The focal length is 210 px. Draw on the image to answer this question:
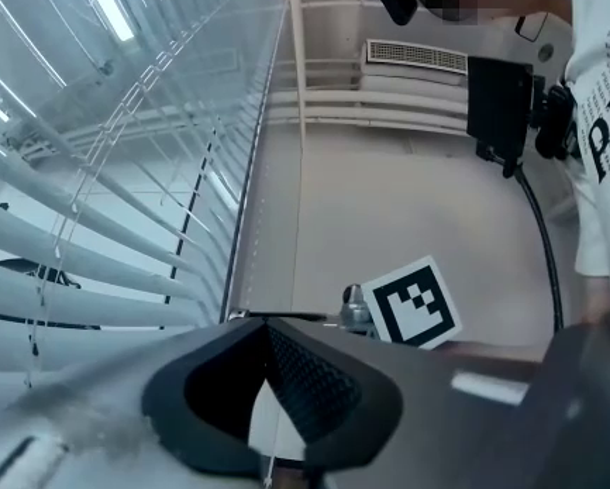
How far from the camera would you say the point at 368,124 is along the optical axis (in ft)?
5.047

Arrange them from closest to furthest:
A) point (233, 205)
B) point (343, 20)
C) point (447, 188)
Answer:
point (233, 205)
point (343, 20)
point (447, 188)

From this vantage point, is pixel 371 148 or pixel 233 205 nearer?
pixel 233 205

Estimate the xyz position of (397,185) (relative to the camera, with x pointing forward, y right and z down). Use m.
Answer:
(1.700, 0.780, -0.463)

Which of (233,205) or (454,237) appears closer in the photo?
(233,205)

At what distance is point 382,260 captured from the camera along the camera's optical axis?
151.8 cm

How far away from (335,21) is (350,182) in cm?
137.2

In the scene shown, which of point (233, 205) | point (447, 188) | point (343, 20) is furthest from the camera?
point (447, 188)

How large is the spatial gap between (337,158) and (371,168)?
298 mm

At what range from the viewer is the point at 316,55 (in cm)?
148.8

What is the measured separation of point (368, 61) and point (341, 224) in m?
1.237

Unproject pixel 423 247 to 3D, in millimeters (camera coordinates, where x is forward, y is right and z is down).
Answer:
(1563, 883, 40)

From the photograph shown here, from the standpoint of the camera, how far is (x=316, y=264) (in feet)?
4.867

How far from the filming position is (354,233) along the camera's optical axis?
1.558m

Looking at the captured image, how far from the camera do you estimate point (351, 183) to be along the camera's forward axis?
1676 mm

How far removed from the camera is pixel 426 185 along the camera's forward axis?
1.723 meters

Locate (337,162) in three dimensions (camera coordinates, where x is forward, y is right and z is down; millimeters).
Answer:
(1733, 292, -681)

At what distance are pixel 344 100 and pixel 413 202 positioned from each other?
951 mm

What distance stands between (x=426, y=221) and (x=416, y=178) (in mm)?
398

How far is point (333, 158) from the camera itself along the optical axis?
1745 mm

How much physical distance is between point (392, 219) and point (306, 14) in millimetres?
1791

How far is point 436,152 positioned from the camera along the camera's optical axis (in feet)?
6.037

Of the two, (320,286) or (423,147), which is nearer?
(320,286)
